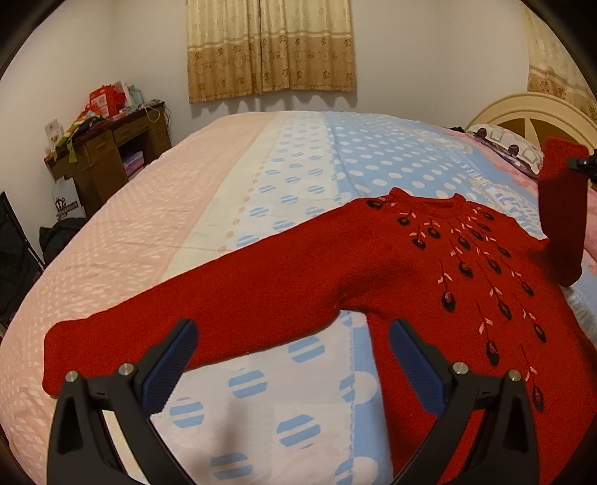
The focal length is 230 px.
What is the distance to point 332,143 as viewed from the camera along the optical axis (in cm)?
56.1

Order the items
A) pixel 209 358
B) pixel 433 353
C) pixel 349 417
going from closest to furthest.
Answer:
pixel 433 353 < pixel 349 417 < pixel 209 358

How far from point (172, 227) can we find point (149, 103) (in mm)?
2127

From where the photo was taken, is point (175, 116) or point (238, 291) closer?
point (238, 291)

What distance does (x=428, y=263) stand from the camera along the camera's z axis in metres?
0.23

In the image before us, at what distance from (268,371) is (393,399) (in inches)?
3.94

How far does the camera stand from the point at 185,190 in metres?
0.40

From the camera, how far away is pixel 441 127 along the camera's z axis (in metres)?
1.00

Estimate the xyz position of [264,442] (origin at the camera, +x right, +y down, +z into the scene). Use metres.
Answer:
(-0.019, 0.130, 0.120)

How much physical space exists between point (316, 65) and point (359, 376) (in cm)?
207.5

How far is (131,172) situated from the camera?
1432mm

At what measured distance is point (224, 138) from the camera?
0.68 metres

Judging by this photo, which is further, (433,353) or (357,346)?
(357,346)

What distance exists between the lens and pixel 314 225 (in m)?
0.30

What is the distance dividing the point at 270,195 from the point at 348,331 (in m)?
0.26

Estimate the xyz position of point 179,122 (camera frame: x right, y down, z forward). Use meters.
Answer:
(-1.109, -1.309, 1.791)

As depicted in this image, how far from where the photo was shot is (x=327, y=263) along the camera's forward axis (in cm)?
24.1

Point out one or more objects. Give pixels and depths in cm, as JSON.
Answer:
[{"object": "red knitted sweater", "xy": [429, 284], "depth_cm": 21.2}, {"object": "cluttered wooden desk", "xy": [112, 156], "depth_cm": 112.8}, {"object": "bed", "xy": [261, 178], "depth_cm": 41.8}]
